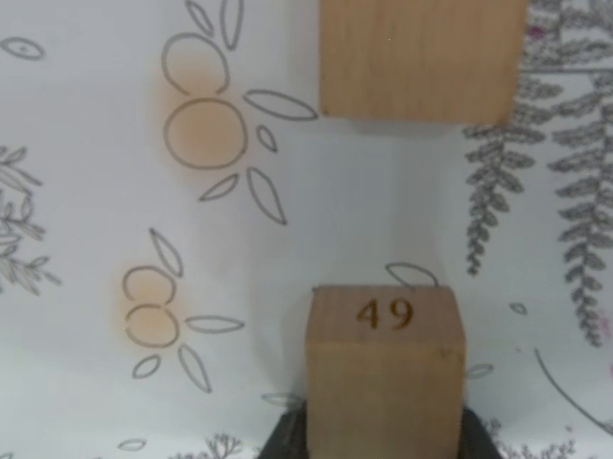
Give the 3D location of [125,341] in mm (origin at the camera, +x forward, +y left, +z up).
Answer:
(99, 33, -19)

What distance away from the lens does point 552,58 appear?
65 millimetres

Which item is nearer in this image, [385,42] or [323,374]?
[385,42]

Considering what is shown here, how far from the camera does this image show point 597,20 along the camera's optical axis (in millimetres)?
62

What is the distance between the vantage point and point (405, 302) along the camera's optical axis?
0.266 feet

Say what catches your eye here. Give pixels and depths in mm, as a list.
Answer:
- plain tan block (384,362): 75 mm

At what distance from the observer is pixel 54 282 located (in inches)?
3.71

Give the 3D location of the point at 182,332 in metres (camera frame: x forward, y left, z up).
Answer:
(0.096, 0.022, -0.017)

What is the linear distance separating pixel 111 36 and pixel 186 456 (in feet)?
0.261

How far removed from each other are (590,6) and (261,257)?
0.211 ft

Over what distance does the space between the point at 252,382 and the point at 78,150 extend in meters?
0.051

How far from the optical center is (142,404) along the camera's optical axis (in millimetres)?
105

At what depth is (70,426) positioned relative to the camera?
4.31 inches

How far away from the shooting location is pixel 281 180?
0.080 m

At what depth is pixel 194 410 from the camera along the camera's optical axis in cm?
10.4

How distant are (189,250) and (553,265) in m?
0.064

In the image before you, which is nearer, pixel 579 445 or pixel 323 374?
pixel 323 374

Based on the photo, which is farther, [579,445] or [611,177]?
[579,445]
